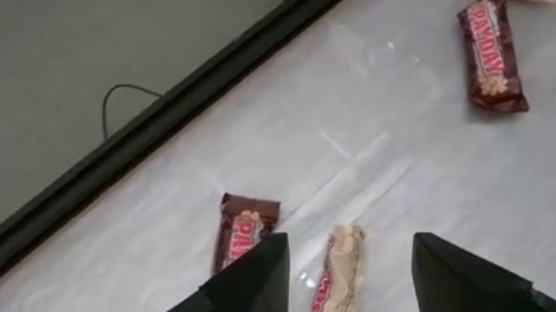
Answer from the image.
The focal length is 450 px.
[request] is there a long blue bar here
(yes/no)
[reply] no
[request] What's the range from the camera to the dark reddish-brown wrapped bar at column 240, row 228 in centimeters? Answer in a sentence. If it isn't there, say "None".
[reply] From the viewpoint of this photo, the dark reddish-brown wrapped bar at column 240, row 228 is 29.0 cm away.
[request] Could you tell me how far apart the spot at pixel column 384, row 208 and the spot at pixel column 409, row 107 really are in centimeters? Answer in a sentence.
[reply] The direct distance between the spot at pixel column 384, row 208 and the spot at pixel column 409, row 107 works out to 8.0 cm.
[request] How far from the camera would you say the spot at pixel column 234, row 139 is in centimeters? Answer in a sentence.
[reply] Along the camera's viewing axis, the spot at pixel column 234, row 139 is 32.8 cm out.
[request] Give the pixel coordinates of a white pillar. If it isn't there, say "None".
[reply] None
